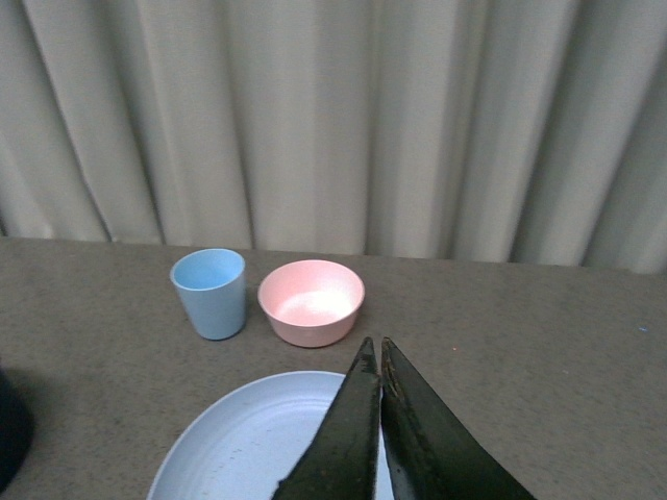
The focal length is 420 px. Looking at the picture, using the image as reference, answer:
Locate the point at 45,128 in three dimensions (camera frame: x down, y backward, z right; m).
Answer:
(-0.170, -0.552, -0.388)

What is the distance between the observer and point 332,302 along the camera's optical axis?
1.741 feet

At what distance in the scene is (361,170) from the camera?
567 millimetres

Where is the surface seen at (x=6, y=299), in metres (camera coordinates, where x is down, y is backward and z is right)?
(0.060, -0.552, -0.440)

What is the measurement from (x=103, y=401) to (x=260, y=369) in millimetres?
157

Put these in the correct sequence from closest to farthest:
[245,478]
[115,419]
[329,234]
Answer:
1. [245,478]
2. [115,419]
3. [329,234]

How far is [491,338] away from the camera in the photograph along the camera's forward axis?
0.481m

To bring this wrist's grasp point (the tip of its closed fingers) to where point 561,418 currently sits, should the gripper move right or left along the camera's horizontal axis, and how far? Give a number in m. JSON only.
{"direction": "right", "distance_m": 0.207}

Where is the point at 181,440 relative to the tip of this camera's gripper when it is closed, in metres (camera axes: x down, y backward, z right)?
(0.129, -0.236, -0.132)

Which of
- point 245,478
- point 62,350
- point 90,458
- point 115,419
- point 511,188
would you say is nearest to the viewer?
point 245,478

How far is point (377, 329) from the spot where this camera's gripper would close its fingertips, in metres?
0.402

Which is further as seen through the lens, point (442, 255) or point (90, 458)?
point (442, 255)

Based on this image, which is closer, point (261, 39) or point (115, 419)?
point (115, 419)

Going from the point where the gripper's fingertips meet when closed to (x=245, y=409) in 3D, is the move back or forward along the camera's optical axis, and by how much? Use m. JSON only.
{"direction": "forward", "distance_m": 0.278}

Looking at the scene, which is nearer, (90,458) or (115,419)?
(90,458)

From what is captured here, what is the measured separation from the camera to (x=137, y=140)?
1.911 ft

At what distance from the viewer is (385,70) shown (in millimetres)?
509

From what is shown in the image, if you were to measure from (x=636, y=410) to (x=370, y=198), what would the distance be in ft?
1.298

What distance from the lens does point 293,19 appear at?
45.3 centimetres

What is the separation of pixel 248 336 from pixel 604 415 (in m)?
0.375

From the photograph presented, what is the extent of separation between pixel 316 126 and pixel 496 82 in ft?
0.753

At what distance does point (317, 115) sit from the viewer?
507mm

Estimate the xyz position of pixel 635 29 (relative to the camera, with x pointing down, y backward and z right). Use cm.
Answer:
(-24.3, -44.4, 32.4)

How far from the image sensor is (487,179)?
57.4cm

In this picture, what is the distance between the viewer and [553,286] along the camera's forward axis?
22.24 inches

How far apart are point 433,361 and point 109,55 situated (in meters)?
0.532

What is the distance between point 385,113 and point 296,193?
0.160 m
